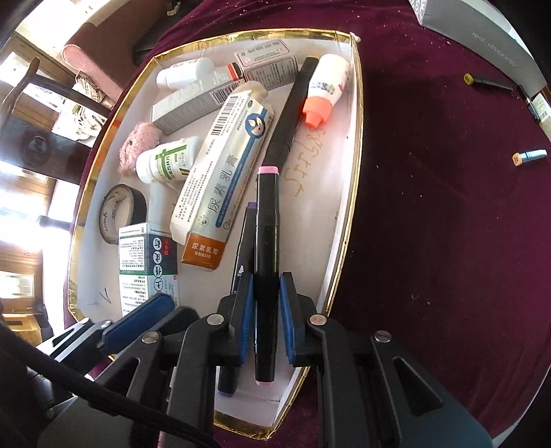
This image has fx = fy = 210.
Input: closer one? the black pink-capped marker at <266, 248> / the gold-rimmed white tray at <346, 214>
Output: The gold-rimmed white tray
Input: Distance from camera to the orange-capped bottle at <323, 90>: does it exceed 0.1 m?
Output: Yep
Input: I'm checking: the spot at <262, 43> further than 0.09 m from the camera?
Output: Yep
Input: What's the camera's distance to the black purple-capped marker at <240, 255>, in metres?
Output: Approximately 0.132 m
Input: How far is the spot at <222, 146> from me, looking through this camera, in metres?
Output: Approximately 0.138 m
